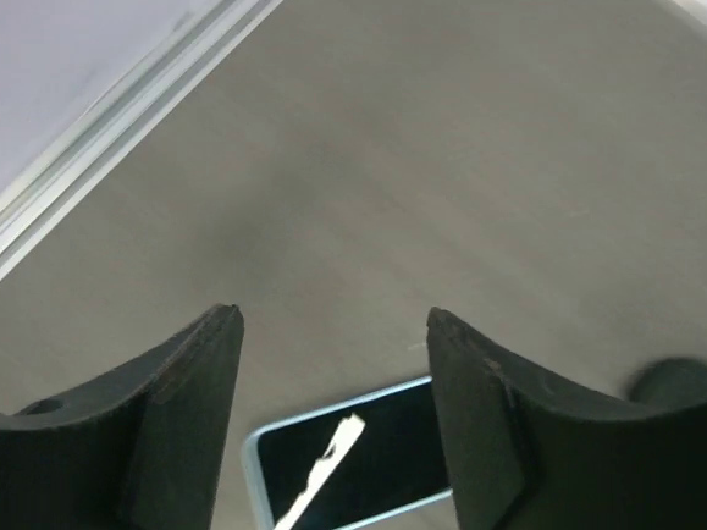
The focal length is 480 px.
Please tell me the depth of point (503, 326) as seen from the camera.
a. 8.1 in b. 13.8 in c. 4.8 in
b
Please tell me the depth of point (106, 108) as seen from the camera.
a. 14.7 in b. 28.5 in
a
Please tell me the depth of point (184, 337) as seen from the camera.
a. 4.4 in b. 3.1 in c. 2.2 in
a
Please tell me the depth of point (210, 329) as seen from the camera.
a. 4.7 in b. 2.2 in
a
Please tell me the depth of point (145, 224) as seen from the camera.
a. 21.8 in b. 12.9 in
b
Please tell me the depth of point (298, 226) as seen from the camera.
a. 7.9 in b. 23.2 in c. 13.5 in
c
